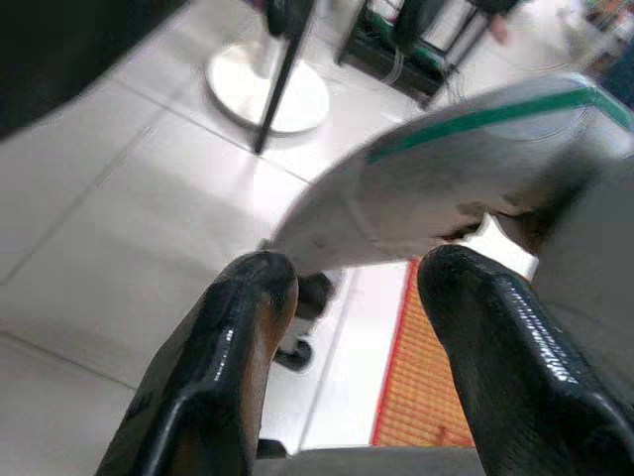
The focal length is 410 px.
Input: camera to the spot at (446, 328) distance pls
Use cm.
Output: 9.2cm.
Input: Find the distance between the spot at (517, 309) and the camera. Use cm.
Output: 6.8cm, roughly.
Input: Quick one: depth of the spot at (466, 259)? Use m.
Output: Close to 0.088m.
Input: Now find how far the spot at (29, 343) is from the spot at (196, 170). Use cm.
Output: Estimated: 46.0cm.
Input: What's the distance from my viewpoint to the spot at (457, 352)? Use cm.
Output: It's 8.6cm away.
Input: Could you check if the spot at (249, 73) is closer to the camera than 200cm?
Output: Yes.
